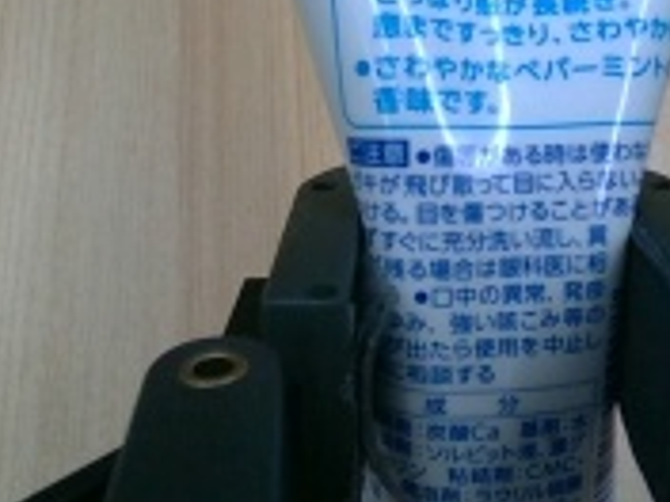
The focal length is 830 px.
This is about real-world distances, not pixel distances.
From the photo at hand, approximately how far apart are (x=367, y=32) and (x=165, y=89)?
0.131 meters

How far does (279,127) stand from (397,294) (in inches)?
4.63

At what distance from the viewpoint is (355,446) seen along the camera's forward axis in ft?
0.258

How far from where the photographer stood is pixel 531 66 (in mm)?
76

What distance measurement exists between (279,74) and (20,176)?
6.3 centimetres

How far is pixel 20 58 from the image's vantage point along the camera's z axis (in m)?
0.200

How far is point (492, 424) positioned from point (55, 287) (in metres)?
0.120

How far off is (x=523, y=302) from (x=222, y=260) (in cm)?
11.0

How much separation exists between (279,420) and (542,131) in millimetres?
36

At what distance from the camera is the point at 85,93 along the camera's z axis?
0.197 metres

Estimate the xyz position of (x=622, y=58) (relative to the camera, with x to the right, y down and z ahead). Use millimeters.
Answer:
(27, -18, 75)

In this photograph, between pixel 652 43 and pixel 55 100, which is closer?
pixel 652 43

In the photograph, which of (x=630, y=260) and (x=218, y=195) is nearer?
(x=630, y=260)

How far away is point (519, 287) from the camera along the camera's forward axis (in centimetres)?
8.2

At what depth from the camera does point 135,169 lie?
191 mm

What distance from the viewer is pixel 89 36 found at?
0.203 m

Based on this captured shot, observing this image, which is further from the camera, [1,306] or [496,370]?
[1,306]

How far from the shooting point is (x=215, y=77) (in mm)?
200

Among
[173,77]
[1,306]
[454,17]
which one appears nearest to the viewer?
[454,17]

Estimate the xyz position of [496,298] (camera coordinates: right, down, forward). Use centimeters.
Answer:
(1.6, 0.5, 8.3)

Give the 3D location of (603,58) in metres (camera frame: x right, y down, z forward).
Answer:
(0.026, -0.018, 0.075)

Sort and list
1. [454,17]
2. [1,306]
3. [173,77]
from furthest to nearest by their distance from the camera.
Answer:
1. [173,77]
2. [1,306]
3. [454,17]

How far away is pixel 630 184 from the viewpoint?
8.1 centimetres
